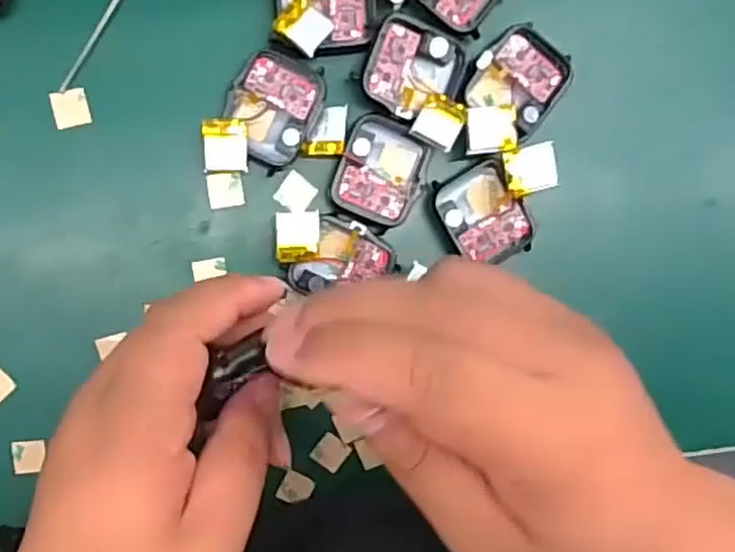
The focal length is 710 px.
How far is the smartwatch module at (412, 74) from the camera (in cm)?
30.7
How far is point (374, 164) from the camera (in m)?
0.312
